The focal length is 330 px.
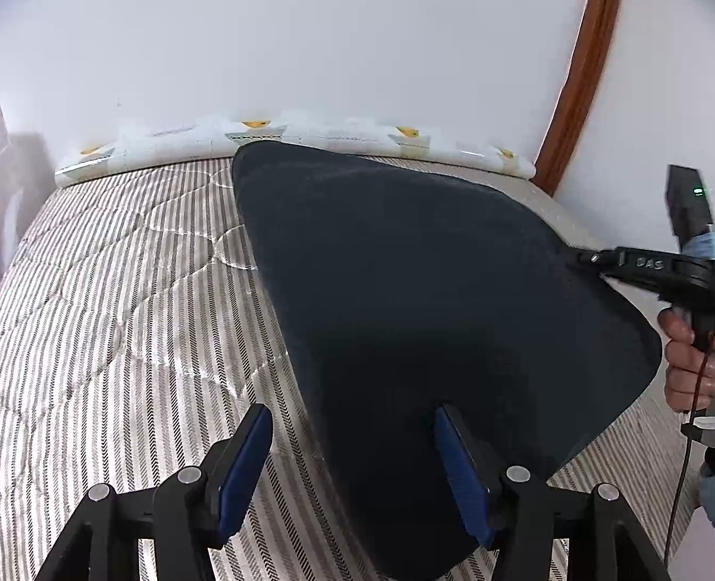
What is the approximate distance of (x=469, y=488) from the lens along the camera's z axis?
0.07m

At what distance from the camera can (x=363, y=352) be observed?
0.486 feet

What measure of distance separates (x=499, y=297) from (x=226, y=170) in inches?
13.82

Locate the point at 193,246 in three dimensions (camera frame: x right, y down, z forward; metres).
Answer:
(-0.141, -0.041, 0.257)

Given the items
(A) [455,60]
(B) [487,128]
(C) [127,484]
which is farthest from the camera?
(B) [487,128]

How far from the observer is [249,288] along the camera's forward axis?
0.765ft

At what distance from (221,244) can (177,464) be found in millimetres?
186

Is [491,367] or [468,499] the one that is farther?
[491,367]

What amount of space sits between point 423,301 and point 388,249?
0.140 ft

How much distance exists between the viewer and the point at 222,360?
0.18 metres

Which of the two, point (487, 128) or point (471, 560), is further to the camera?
point (487, 128)

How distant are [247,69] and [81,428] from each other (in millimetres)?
458

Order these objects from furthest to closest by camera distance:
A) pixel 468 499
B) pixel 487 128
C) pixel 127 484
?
pixel 487 128 → pixel 127 484 → pixel 468 499

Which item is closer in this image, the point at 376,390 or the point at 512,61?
the point at 376,390

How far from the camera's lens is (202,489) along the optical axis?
0.207 ft

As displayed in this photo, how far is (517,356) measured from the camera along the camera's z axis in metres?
0.16

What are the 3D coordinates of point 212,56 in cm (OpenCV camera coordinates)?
(-19.2, -32.7, 33.2)

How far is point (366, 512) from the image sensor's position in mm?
106

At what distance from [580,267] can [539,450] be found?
0.627 feet

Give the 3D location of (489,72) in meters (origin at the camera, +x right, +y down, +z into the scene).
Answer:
(0.249, -0.421, 0.485)

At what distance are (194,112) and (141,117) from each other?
0.08 metres

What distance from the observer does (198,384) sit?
0.17m

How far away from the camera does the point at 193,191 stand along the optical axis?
0.33 m
